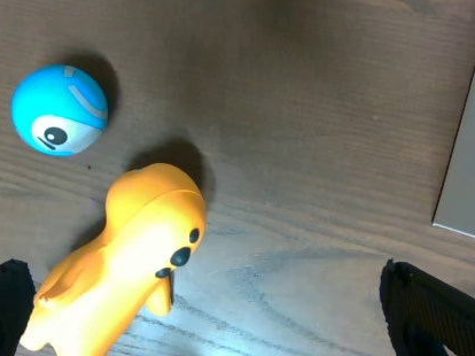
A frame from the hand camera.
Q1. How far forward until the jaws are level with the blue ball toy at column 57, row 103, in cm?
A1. 13.8cm.

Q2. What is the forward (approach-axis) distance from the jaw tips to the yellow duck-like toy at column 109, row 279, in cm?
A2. 8.5cm.

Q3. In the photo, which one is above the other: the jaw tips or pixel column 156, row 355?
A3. The jaw tips.

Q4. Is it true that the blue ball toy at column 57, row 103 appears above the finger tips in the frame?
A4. Yes.

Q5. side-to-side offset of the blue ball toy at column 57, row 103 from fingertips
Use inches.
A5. Left by 3.3in.

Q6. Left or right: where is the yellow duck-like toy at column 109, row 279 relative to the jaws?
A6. Left.

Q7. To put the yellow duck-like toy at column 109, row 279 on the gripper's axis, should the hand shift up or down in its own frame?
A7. Down.

